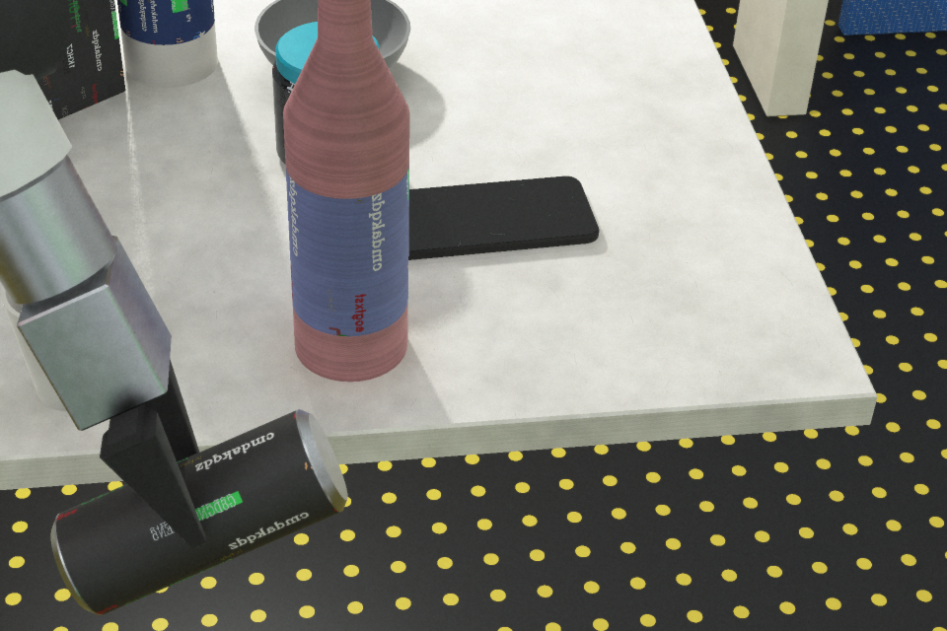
measured depth of the can at column 227, row 501 (centimetres) = 77
point column 420, row 119 distance from viewpoint (centimetres) = 132
the can at column 227, row 501 distance from point column 420, row 119 (centimetres) = 61
more distant of point column 136, row 258 / point column 346, row 224 = point column 136, row 258
